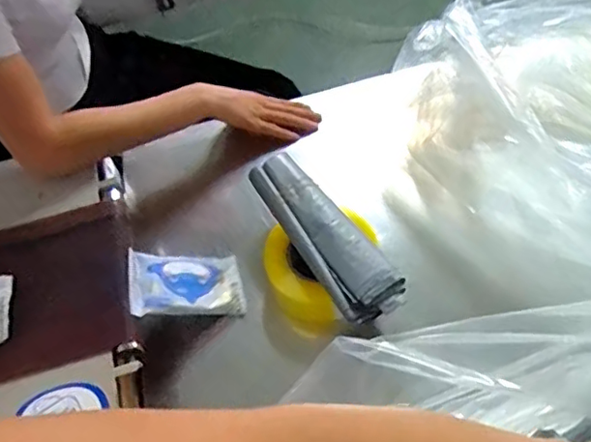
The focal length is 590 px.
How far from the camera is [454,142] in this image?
88.0 centimetres

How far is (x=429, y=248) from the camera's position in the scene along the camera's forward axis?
0.815 metres

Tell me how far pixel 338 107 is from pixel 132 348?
19.05 inches

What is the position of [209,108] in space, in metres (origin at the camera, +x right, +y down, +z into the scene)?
(-0.119, -0.155, 0.831)

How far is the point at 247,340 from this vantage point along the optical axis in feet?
2.400

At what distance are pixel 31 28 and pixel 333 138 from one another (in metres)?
0.484

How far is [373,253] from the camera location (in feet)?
2.178

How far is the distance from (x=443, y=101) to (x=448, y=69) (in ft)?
0.144

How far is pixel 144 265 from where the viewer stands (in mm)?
715

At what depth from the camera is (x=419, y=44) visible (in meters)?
0.777

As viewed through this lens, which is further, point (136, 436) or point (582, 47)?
point (582, 47)

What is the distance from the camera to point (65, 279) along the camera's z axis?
0.708 meters

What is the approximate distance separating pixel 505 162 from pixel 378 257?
211mm

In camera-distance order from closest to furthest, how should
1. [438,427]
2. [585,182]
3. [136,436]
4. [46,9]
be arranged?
[136,436] < [438,427] < [585,182] < [46,9]

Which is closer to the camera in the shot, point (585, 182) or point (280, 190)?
point (585, 182)

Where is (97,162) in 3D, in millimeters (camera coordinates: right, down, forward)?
(-267, -79, 814)

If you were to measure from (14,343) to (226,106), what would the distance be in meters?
0.405

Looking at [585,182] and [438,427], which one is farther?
[585,182]

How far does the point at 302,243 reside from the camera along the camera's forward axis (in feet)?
2.285

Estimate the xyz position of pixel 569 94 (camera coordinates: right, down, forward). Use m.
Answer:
(0.413, -0.191, 0.877)

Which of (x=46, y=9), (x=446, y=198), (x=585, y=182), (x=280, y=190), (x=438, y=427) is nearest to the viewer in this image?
(x=438, y=427)

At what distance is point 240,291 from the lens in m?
0.748

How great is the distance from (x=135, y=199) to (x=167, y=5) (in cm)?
61.9
